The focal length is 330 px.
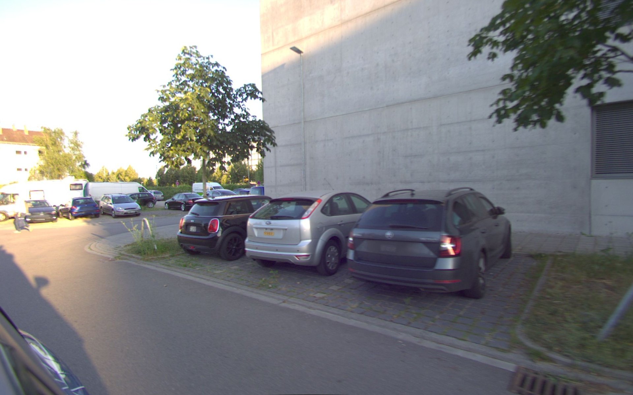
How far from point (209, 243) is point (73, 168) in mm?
54925

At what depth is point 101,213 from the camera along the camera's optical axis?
79.8 feet

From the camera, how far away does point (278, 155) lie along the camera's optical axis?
15102 millimetres

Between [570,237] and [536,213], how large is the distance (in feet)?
3.96

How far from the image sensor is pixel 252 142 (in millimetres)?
10587

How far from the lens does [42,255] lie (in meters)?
9.14

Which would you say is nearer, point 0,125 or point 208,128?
point 208,128

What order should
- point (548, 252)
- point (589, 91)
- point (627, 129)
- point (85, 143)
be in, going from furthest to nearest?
point (85, 143) > point (627, 129) > point (548, 252) > point (589, 91)

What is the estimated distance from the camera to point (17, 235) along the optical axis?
14732 millimetres

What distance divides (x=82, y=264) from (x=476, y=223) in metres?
8.29

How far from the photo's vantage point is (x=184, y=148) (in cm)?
861

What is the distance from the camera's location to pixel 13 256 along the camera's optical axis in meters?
9.00

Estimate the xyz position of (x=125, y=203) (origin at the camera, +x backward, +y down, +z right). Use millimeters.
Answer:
(-23224, 495, -13109)

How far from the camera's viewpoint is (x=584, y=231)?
833cm

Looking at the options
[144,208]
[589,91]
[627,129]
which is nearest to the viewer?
[589,91]

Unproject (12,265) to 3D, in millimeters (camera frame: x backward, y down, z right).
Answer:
(-7770, 1584, -7065)

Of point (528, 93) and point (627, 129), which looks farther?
point (627, 129)

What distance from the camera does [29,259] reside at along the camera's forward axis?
853cm

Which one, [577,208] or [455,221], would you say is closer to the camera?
[455,221]

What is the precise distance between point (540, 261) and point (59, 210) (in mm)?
27825

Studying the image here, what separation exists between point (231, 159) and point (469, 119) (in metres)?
7.21

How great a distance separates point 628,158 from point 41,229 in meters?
24.7

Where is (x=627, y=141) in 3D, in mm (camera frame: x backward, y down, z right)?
(-8053, -1322, 7742)
